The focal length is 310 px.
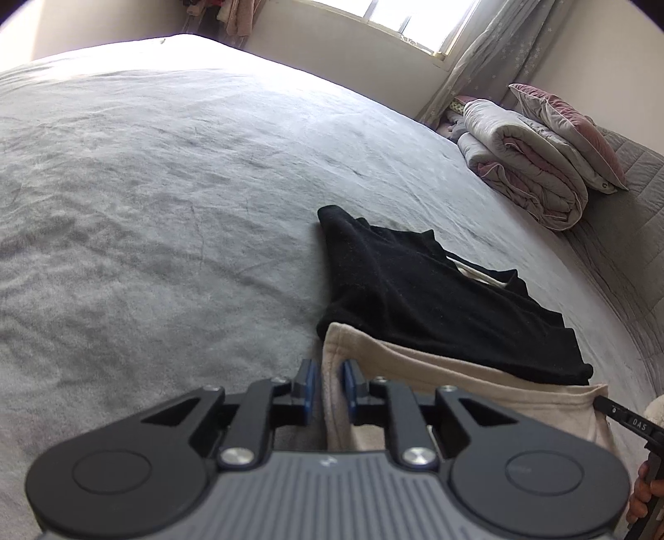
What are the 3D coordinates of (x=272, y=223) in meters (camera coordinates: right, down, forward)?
(-0.046, -0.058, 0.254)

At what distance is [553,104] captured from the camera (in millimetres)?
813

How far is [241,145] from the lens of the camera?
0.345 meters

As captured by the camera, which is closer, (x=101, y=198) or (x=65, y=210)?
(x=65, y=210)

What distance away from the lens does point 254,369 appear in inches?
6.28

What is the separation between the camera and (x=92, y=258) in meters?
0.156

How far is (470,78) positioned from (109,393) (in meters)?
2.529

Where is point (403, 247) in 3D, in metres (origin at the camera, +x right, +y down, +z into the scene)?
(0.074, -0.044, 0.296)

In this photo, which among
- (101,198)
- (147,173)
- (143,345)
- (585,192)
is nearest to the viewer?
(143,345)

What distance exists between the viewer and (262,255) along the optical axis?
22.3 centimetres

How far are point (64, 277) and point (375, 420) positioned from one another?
0.611 ft

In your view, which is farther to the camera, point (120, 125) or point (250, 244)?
point (120, 125)

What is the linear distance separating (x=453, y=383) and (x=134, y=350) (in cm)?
19.0

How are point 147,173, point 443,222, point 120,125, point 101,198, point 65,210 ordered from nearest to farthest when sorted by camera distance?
point 65,210
point 101,198
point 147,173
point 120,125
point 443,222

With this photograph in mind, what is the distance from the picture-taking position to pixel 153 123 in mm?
304

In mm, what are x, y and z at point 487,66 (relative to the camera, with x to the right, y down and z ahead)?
(1185, -1673, 1610)

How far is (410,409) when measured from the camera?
0.267ft

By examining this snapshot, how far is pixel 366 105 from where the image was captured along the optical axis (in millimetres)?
979

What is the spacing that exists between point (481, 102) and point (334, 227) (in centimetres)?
135.1

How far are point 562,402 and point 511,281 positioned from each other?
178 mm

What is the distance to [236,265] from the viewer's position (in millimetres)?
206

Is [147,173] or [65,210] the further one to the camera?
[147,173]

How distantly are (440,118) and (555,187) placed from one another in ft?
4.568
